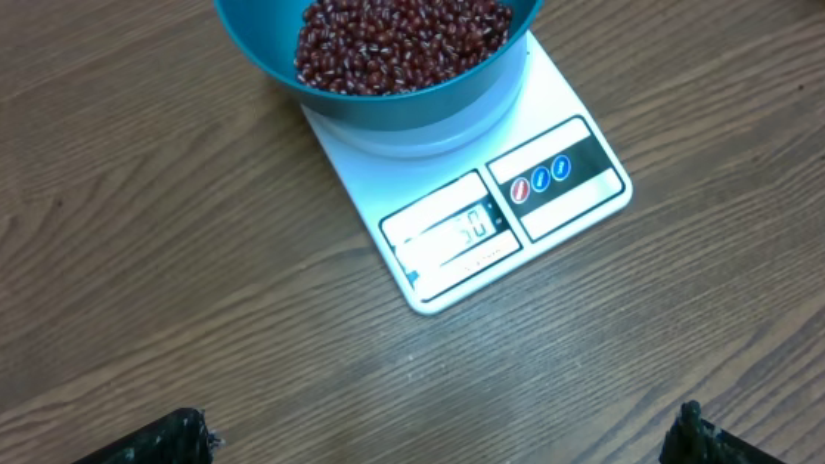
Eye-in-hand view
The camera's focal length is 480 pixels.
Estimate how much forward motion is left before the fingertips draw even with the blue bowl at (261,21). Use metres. ~0.218 metres
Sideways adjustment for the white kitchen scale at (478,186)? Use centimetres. 2.2 centimetres to the right
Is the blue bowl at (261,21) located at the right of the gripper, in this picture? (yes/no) No
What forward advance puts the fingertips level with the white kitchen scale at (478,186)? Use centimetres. ~20.6 centimetres
